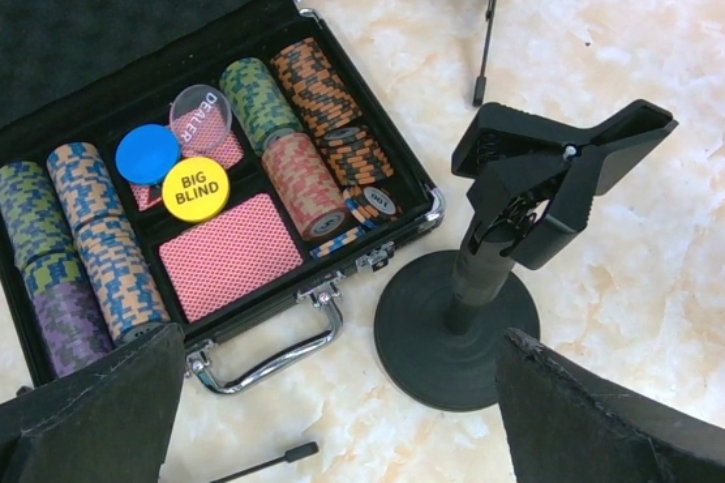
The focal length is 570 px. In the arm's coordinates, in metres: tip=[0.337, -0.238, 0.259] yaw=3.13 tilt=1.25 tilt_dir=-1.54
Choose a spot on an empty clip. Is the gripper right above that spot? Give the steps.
Empty clip: at (554, 172)
Where the gripper would land: (377, 433)
Error right in the picture ≈ 0.067 m
Error up in the picture ≈ 0.056 m
Picture right, in the arm's axes = (cos(yaw), sin(yaw)) = (cos(3.13), sin(3.13)) = (-1.000, 0.012)
Picture up, in the arm's axes = (-sin(yaw), cos(yaw)) = (-0.012, -1.000)
Move = error right × picture right + error up × picture up = 0.067 × (-1.000, 0.012) + 0.056 × (-0.012, -1.000) = (-0.068, -0.055) m
Goal = tip + move = (0.337, -0.238) + (-0.068, -0.055) = (0.269, -0.293) m
Distance to move = √((-0.068)² + (-0.055)²) = 0.087 m
Lined up (within 0.02 m)? 0.087 ≥ 0.02, so no
